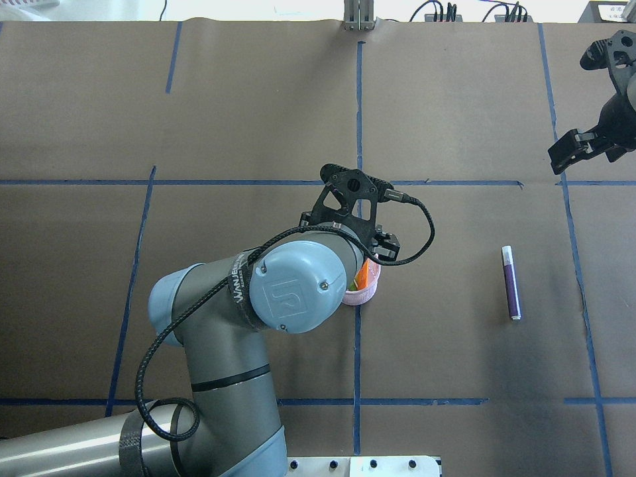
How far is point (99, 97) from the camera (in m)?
0.967
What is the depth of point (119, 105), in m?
0.953
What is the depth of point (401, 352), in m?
0.786
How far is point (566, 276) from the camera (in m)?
0.832
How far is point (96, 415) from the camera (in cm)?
74.4
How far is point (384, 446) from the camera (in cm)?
73.4
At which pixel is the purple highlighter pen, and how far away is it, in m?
(508, 258), 0.837 m
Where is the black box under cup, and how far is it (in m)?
(597, 12), 1.098 m
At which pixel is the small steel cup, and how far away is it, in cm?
(635, 10), 107.6 cm
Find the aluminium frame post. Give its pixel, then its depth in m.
(358, 14), 0.992 m
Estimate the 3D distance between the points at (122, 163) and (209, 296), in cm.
61.9
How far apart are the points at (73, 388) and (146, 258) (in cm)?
23.7
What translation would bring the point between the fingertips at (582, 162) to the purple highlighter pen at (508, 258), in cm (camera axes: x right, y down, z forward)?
-7.3, 15.1, 13.1
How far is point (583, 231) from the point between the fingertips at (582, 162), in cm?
20.2
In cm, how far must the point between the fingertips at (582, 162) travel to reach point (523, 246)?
20.2
